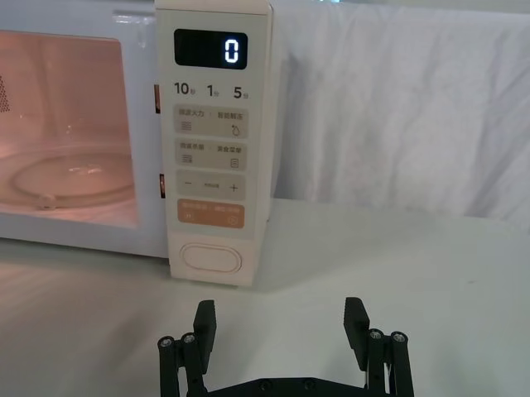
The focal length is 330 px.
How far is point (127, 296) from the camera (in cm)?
30.5
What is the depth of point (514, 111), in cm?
52.5
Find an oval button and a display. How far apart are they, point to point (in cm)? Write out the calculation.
Oval button: pixel (213, 259), depth ≈ 29.9 cm
Display: pixel (211, 49), depth ≈ 22.8 cm
Difference across the image ≈ 16.1 cm
Depth difference = 29.9 − 22.8 = 7.1 cm
Total distance = √(difference across the image² + depth difference²) = √(16.1² + 7.1²) = 17.6 cm
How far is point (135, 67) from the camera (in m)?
0.238
